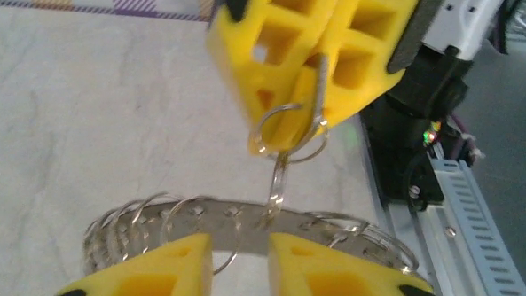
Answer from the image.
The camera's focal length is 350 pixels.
The sideways correction needed to align the end effector with the rail at [482, 216] is 10.5 inches right.
The camera is separated from the rail at [482, 216] by 14.8 inches.
